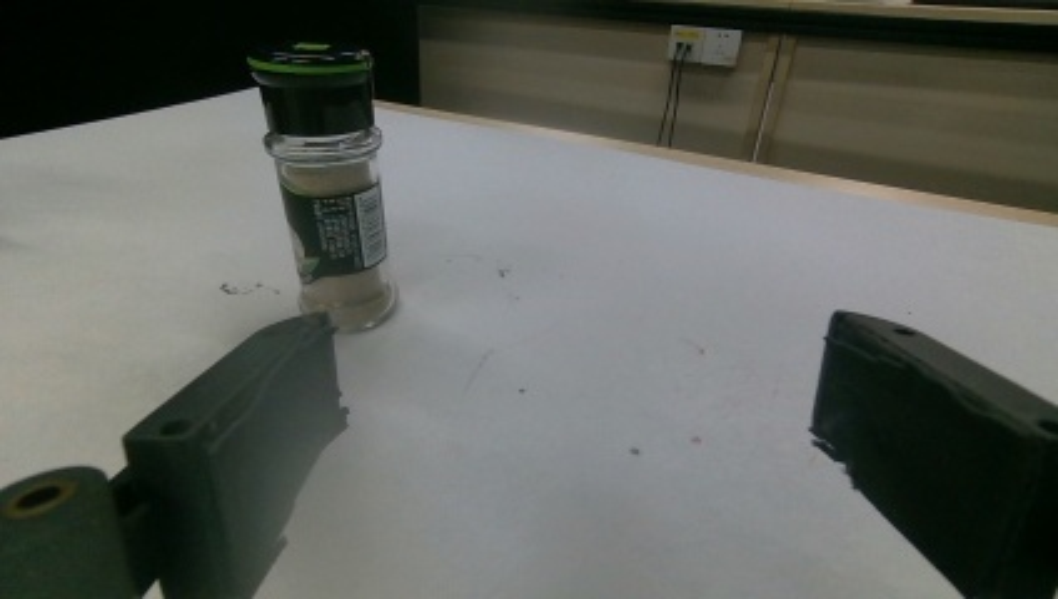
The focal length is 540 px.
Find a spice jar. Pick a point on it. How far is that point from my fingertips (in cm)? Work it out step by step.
Where the fingertips would meet: pixel (571, 330), depth ≈ 11.2 cm
Spice jar: pixel (310, 76), depth ≈ 17.7 cm
Ahead = object depth − fingertip depth = 17.7 − 11.2 = 6.5 cm
Right of the fingertips ≈ -8.0 cm
Down from the fingertips ≈ -8.0 cm
Distance = √(ahead² + right² + down²) = √(6.5² + (-8.0)² + (-8.0)²) = 13.0 cm
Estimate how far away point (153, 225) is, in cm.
31.0
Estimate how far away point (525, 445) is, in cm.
17.8
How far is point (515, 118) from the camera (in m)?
1.62
